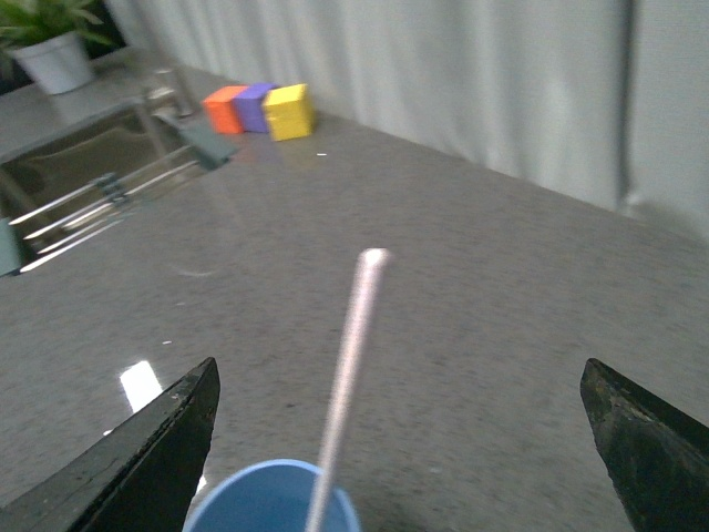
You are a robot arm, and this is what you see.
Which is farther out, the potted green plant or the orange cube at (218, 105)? The potted green plant.
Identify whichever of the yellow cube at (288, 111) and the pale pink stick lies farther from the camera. The yellow cube.
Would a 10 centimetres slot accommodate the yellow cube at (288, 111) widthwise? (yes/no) Yes.
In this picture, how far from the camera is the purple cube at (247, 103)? 71.7 centimetres.
